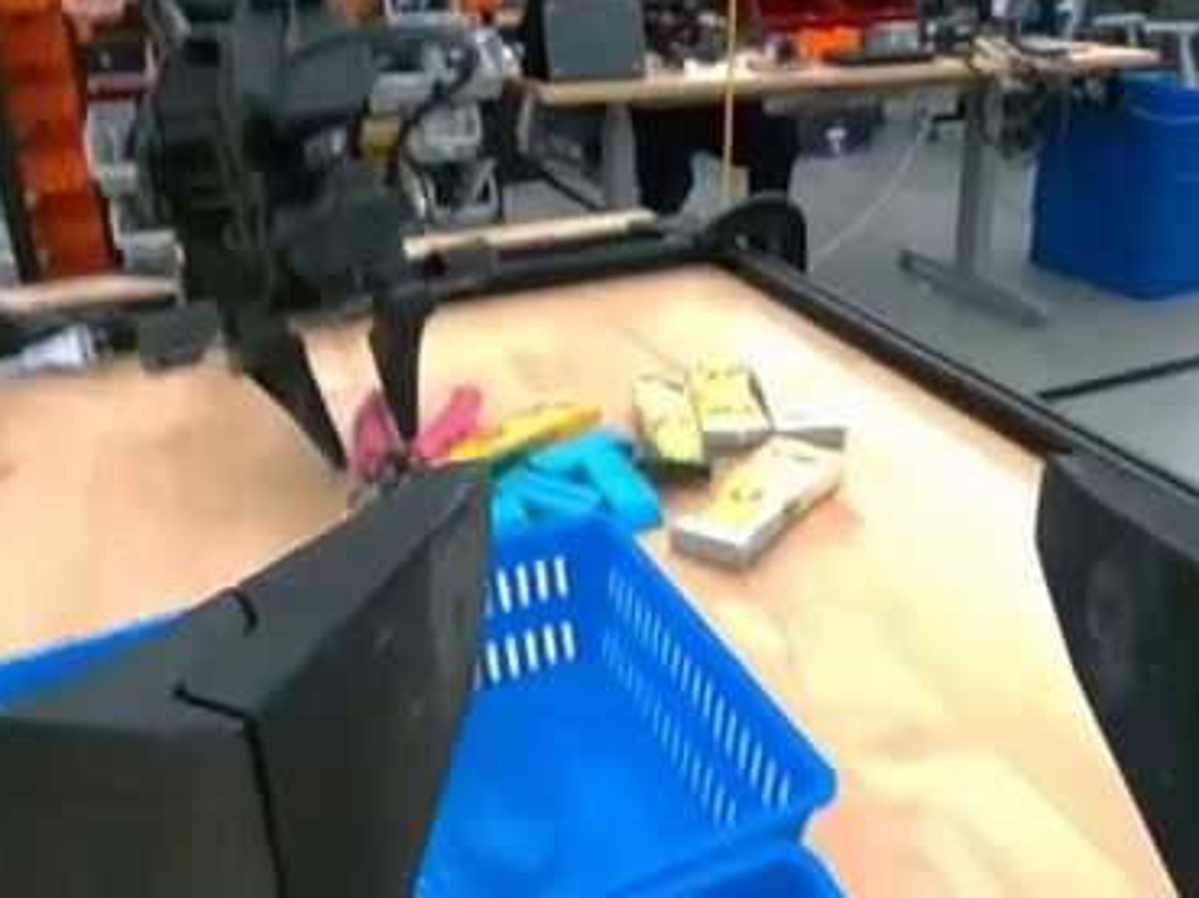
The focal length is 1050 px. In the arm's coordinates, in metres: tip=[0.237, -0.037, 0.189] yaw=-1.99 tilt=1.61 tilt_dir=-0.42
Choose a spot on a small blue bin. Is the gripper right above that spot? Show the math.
Small blue bin: at (640, 769)
Spot straight below the gripper: below the picture
Error right in the picture ≈ -0.026 m
Error up in the picture ≈ 0.174 m
Picture right, in the arm's axes = (cos(yaw), sin(yaw)) = (cos(-1.99), sin(-1.99)) = (-0.407, -0.913)
Picture up, in the arm's axes = (-sin(yaw), cos(yaw)) = (0.913, -0.407)
Move = error right × picture right + error up × picture up = -0.026 × (-0.407, -0.913) + 0.174 × (0.913, -0.407) = (0.169, -0.047) m
Target = tip + move = (0.237, -0.037) + (0.169, -0.047) = (0.406, -0.084) m
Distance to move = √(0.169² + (-0.047)²) = 0.175 m
Lined up (within 0.02 m)? 0.175 ≥ 0.02, so no
